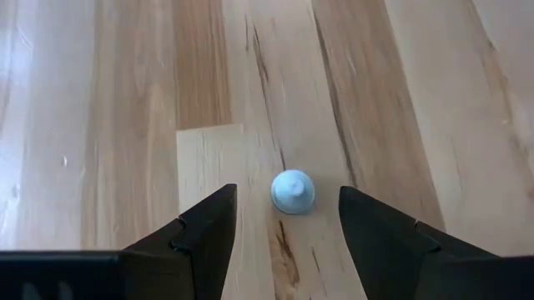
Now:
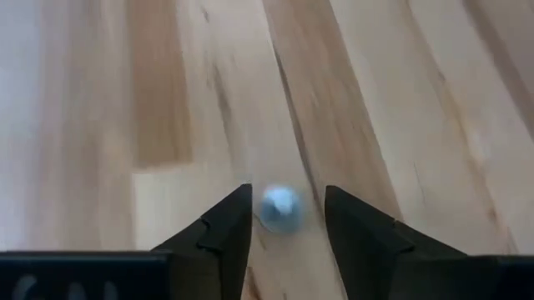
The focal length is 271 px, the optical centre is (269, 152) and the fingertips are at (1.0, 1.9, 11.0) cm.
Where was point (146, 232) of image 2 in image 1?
[187, 190]
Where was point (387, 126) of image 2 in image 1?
[426, 98]
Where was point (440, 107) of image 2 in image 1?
[485, 80]
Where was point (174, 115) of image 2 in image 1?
[215, 78]
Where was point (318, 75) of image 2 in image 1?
[357, 41]
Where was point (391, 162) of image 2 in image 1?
[428, 134]
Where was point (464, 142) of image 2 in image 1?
[509, 119]
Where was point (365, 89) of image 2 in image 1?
[405, 57]
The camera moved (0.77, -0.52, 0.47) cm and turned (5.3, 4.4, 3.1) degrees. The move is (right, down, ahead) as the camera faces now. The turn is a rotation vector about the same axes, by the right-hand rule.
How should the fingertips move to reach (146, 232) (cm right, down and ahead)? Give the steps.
Match in image 1: (187, 190)
Lens distortion: small
Without the rotation = (187, 190) rotated by (-5.3, -4.4, -3.1) degrees = (165, 223)
Shift in x = 165 - 146 = 19 px
Pixels from centre = 165 - 269 = -104 px
Depth = (focal length · move right - pixels from centre · move ahead) / shift = (271 · 0.77 - (-104) · 0.47) / 19 = (208.67 - (-48.88)) / 19 = 257.55 / 19 = 13.6 cm
Right of the camera = (x - centre x) · depth / focal length = (146 - 269) · 13.6 / 271 = -6.2 cm
Down from the camera = (y - centre y) · depth / focal length = (232 - 152) · 13.6 / 271 = 4.0 cm
Offset = (right, down, depth) - fingertips = (-6.2, 4.0, 13.6) - (1.0, 1.9, 11.0) = (-7.2, 2.1, 2.6) cm
If I closed now, would that point be between the fingertips? no
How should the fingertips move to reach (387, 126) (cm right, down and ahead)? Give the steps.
Match in image 1: (426, 98)
Lens distortion: small
Without the rotation = (426, 98) rotated by (-5.3, -4.4, -3.1) degrees = (395, 118)
Shift in x = 395 - 387 = 8 px, too small to triangulate
Depth ≈ 15.1 cm
Right of the camera = (x - centre x) · depth / focal length = (387 - 269) · 15.1 / 271 = 6.6 cm
Down from the camera = (y - centre y) · depth / focal length = (126 - 152) · 15.1 / 271 = -1.4 cm
Offset = (right, down, depth) - fingertips = (6.6, -1.4, 15.1) - (1.0, 1.9, 11.0) = (5.6, -3.3, 4.1) cm
If I closed now, would that point be between the fingertips? no
